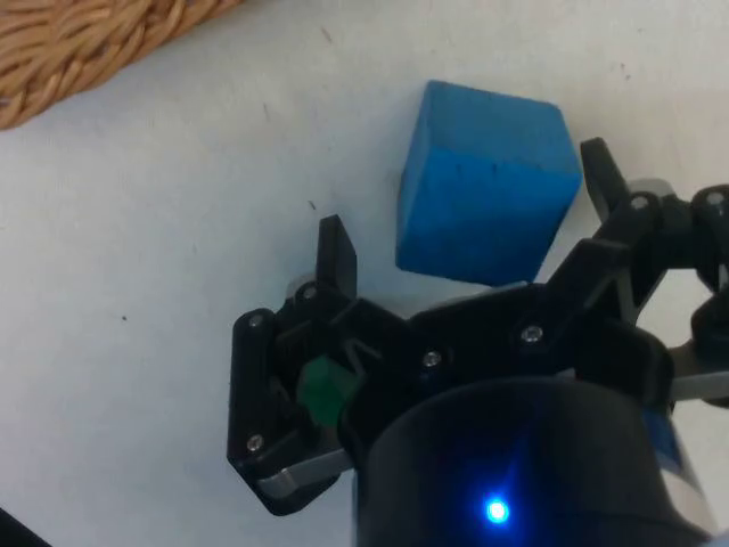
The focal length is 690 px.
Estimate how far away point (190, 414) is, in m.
0.373
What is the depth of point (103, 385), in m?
0.360
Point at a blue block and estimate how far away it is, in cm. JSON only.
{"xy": [492, 177], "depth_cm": 21.4}
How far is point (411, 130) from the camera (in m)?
0.260
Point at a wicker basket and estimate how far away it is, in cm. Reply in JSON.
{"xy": [62, 46], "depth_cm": 18.6}
